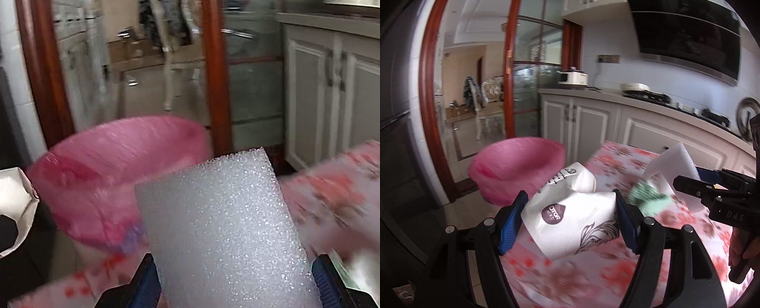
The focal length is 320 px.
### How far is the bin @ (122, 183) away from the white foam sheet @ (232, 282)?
Roughly 0.8 ft.

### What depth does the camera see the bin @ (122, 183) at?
Roughly 1.1 ft.

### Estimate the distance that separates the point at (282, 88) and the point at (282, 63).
Roughly 0.4 ft.

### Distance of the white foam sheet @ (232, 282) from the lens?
Roughly 0.4 ft.

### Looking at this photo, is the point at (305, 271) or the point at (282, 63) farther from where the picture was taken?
The point at (282, 63).

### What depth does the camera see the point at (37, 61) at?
Roughly 3.7 ft.

